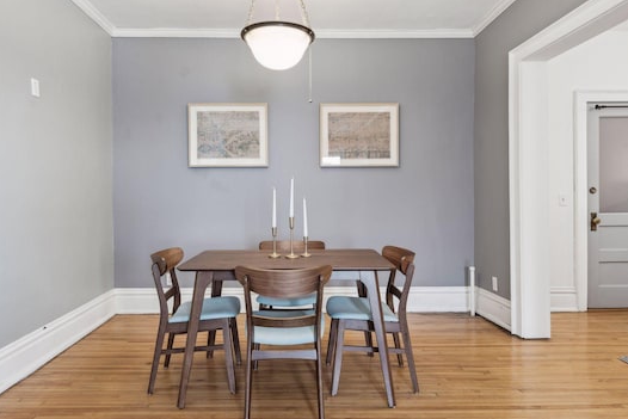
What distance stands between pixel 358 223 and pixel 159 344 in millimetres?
2195

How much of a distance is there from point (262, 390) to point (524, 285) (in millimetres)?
2175

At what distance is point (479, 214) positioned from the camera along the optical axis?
3.88 meters

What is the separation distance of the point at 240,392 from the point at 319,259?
0.88m

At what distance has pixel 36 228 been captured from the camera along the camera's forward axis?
8.65 ft

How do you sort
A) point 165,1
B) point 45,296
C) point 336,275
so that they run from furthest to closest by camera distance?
point 165,1 > point 45,296 > point 336,275

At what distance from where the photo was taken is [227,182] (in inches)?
152

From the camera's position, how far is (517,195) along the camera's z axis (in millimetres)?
3248

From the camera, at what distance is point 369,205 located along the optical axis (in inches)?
155

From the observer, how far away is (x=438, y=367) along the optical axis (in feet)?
8.77

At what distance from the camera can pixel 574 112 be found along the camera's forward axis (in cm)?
398

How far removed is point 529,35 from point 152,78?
3.22 meters

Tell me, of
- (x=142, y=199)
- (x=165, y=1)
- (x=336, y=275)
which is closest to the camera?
(x=336, y=275)

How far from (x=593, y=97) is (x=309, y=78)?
2738 millimetres

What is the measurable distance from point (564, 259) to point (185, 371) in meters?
3.66

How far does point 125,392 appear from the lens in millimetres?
2301

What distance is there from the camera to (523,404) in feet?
7.25

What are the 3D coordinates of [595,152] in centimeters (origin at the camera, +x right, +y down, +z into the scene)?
(278, -57, 410)

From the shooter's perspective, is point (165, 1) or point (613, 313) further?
point (613, 313)

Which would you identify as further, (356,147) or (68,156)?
(356,147)

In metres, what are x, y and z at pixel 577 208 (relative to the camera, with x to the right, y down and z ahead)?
(2.54, -0.01, 4.00)

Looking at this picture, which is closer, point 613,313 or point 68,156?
point 68,156

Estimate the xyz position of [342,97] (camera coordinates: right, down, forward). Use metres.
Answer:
(0.27, -1.07, 3.89)
